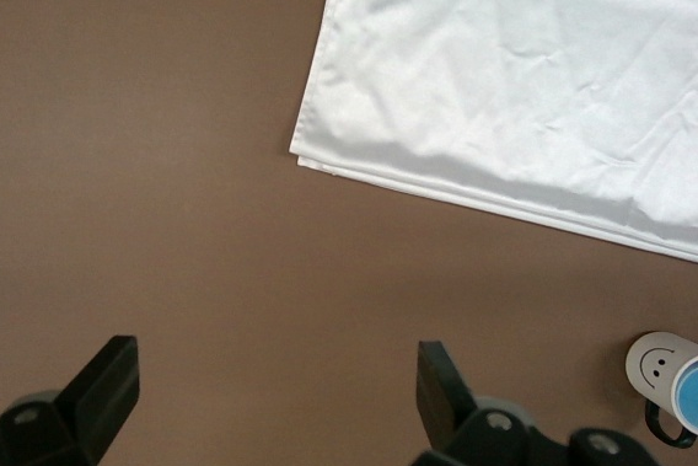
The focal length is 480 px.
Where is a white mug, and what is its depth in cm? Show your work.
Position in the image: (661, 360)
Endpoints: (661, 332), (661, 439)
Size in pixels = 439 - 332 = 107 px
True size ≈ 12.8 cm
Depth = focal length × true size / size in pixels = 480 × 12.8 / 107 = 57.4 cm
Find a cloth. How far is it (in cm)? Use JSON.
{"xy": [503, 71], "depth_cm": 59.9}
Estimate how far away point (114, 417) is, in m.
0.14
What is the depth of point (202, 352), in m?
0.60
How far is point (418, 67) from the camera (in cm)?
59.8
